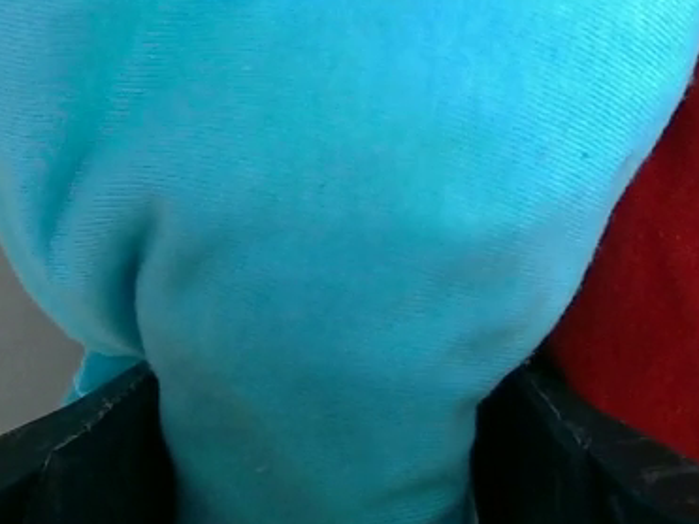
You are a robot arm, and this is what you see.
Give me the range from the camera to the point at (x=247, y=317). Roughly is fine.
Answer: ~0.09 meters
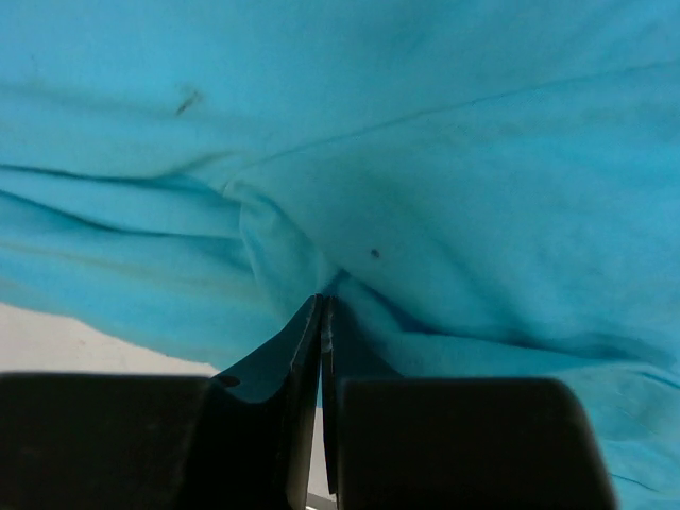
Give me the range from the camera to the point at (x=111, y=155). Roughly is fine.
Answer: ~0.15 meters
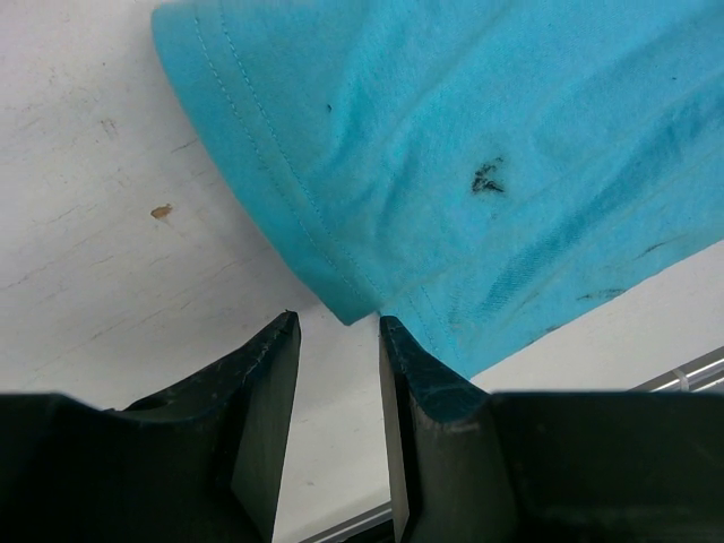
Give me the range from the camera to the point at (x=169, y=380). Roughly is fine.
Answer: ~0.18 meters
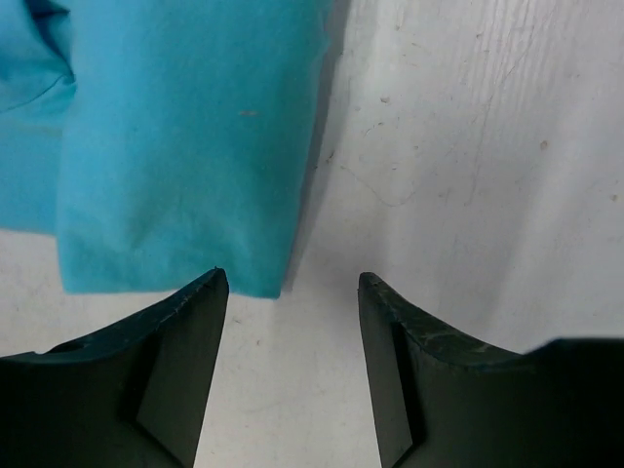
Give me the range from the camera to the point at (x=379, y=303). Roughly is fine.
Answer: ~0.11 meters
